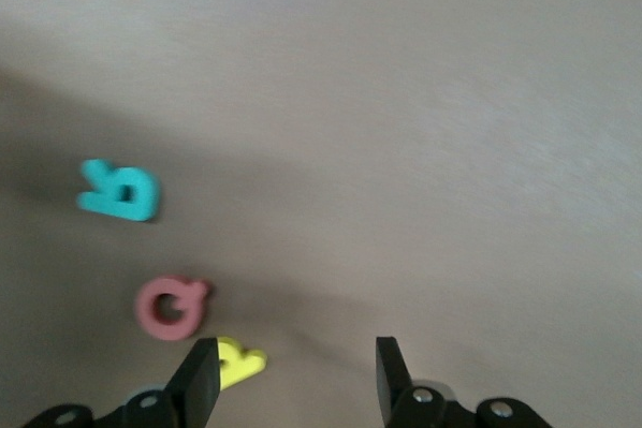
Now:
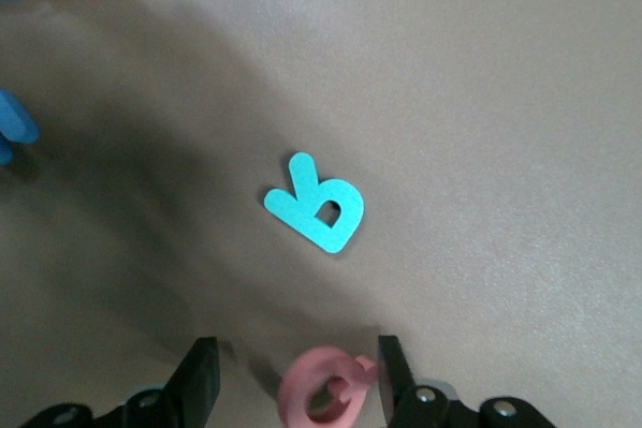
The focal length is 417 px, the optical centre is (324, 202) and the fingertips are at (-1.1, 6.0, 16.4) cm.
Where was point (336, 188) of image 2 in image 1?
[126, 175]
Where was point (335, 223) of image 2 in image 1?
[135, 199]
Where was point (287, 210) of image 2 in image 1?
[96, 203]
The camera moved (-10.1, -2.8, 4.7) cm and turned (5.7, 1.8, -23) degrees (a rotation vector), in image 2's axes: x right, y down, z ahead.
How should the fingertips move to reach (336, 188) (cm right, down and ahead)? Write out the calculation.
In image 1: (126, 175)
Lens distortion: small
Without the rotation = (126, 175) rotated by (-5.7, -1.8, 23) degrees = (131, 137)
Disparity in x = 131 - 336 = -205 px
Pixels from centre = 131 - 324 = -193 px
Depth = (focal length * move right - pixels from centre * move ahead) / disparity = (417 * (-10.1) - (-193) * 4.7) / (-205) = (-4211.7 - (-907.1)) / (-205) = -3304.6 / (-205) = 16.1 cm
Right of the camera = (x - centre x) * depth / focal length = (336 - 324) * 16.1 / 417 = 0.5 cm
Down from the camera = (y - centre y) * depth / focal length = (188 - 202) * 16.1 / 417 = -0.5 cm
From the fingertips = (right, down, depth) - fingertips = (0.5, -0.5, 16.1) - (-1.1, 6.0, 16.4) = (1.6, -6.5, -0.3) cm
Between the fingers? no
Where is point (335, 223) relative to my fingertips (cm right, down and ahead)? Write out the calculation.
In image 1: (135, 199)
Lens distortion: small
Without the rotation = (135, 199) rotated by (-5.7, -1.8, 23) degrees = (128, 163)
Disparity in x = 128 - 335 = -207 px
Pixels from centre = 128 - 324 = -196 px
Depth = (focal length * move right - pixels from centre * move ahead) / disparity = (417 * (-10.1) - (-196) * 4.7) / (-207) = (-4211.7 - (-921.2)) / (-207) = -3290.5 / (-207) = 15.9 cm
Right of the camera = (x - centre x) * depth / focal length = (335 - 324) * 15.9 / 417 = 0.4 cm
Down from the camera = (y - centre y) * depth / focal length = (223 - 202) * 15.9 / 417 = 0.8 cm
From the fingertips = (right, down, depth) - fingertips = (0.4, 0.8, 15.9) - (-1.1, 6.0, 16.4) = (1.5, -5.2, -0.5) cm
Between the fingers? no
